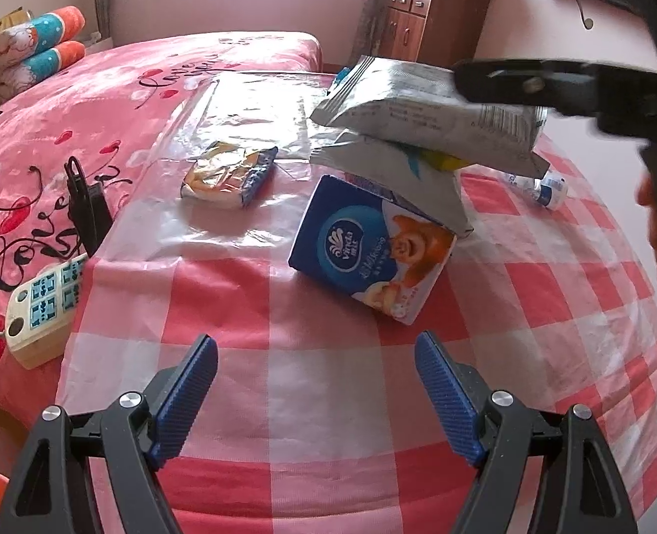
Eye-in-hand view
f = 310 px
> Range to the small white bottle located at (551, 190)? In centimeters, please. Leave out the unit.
24.8
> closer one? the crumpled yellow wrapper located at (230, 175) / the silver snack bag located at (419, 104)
silver snack bag
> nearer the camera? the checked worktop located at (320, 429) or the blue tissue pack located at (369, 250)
checked worktop
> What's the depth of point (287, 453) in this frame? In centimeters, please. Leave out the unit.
11.7
